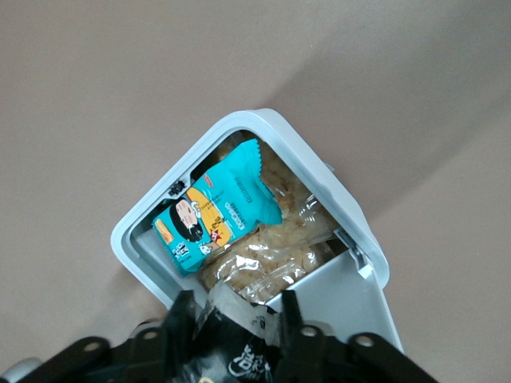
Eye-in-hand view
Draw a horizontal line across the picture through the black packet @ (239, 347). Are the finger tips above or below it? above
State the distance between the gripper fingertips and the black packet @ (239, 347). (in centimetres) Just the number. 3.7
